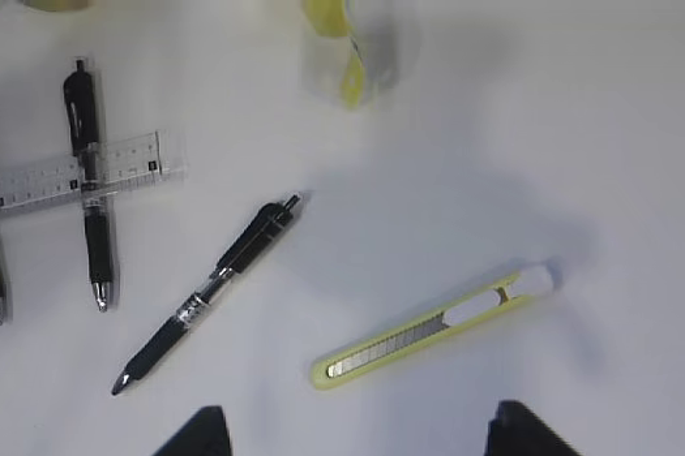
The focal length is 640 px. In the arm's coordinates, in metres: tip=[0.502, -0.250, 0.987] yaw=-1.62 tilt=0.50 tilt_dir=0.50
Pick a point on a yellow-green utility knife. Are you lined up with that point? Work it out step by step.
Yellow-green utility knife: at (516, 289)
Spot straight below the gripper: (457, 337)
Error right in the picture ≈ 0.028 m
Error up in the picture ≈ 0.023 m
Picture right, in the arm's axes = (cos(yaw), sin(yaw)) = (cos(-1.62), sin(-1.62)) = (-0.049, -0.999)
Picture up, in the arm's axes = (-sin(yaw), cos(yaw)) = (0.999, -0.049)
Move = error right × picture right + error up × picture up = 0.028 × (-0.049, -0.999) + 0.023 × (0.999, -0.049) = (0.022, -0.029) m
Target = tip + move = (0.502, -0.250) + (0.022, -0.029) = (0.524, -0.279) m
Length of the move = √(0.022² + (-0.029)²) = 0.036 m
Lined up (within 0.02 m)? 0.036 ≥ 0.02, so no
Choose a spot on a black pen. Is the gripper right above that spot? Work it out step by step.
Black pen: at (80, 100)
Spot straight below the gripper: (457, 337)
Error right in the picture ≈ -0.216 m
Error up in the picture ≈ 0.133 m
Picture right, in the arm's axes = (cos(yaw), sin(yaw)) = (cos(-1.62), sin(-1.62)) = (-0.049, -0.999)
Picture up, in the arm's axes = (-sin(yaw), cos(yaw)) = (0.999, -0.049)
Move = error right × picture right + error up × picture up = -0.216 × (-0.049, -0.999) + 0.133 × (0.999, -0.049) = (0.143, 0.209) m
Target = tip + move = (0.502, -0.250) + (0.143, 0.209) = (0.645, -0.041) m
Length of the move = √(0.143² + 0.209²) = 0.253 m
Lined up (within 0.02 m)? 0.253 ≥ 0.02, so no
